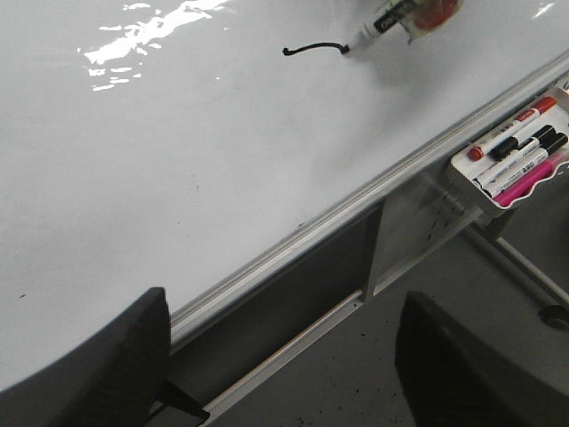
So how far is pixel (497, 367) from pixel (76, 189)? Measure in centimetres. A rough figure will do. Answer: 24 cm
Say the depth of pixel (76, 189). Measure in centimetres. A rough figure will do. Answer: 25 cm
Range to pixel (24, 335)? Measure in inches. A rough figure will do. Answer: 10 in
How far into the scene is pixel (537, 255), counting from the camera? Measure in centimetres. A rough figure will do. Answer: 118 cm
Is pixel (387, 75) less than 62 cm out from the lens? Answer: Yep
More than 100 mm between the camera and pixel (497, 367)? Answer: Nope
